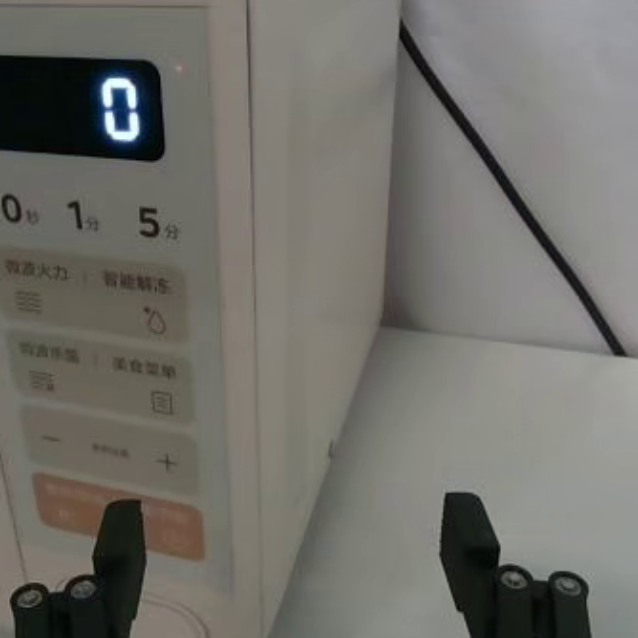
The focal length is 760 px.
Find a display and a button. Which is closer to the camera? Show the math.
Display: at (81, 107), depth: about 18.0 cm
Button: at (149, 457), depth: about 22.2 cm
Comparison: 18.0 < 22.2
Closer: display
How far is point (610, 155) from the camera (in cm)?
42.8
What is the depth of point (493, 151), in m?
0.450
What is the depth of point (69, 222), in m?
0.196
